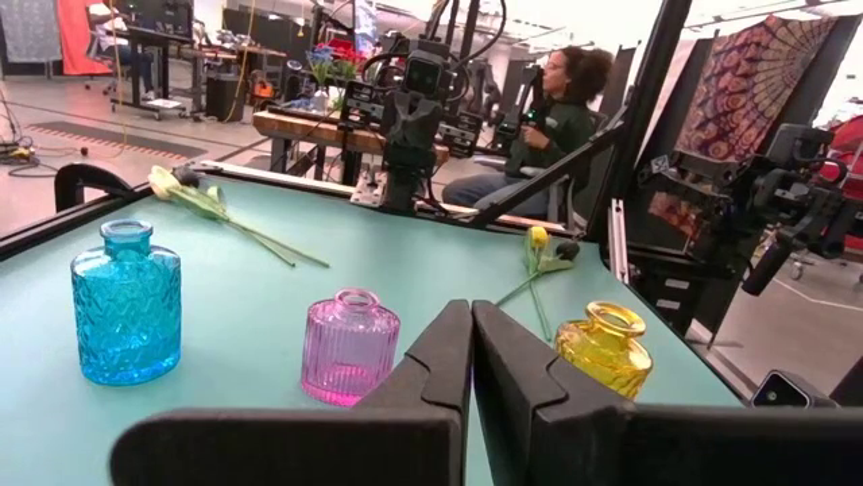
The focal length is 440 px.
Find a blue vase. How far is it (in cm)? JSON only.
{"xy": [127, 270], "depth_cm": 29.4}
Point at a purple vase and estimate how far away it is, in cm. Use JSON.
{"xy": [352, 328], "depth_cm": 31.5}
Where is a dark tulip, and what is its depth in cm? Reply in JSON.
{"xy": [568, 250], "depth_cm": 73.6}
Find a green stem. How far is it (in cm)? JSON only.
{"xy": [537, 274], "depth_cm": 64.9}
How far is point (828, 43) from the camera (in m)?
2.095
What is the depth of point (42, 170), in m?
2.994
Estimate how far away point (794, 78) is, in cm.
218.7
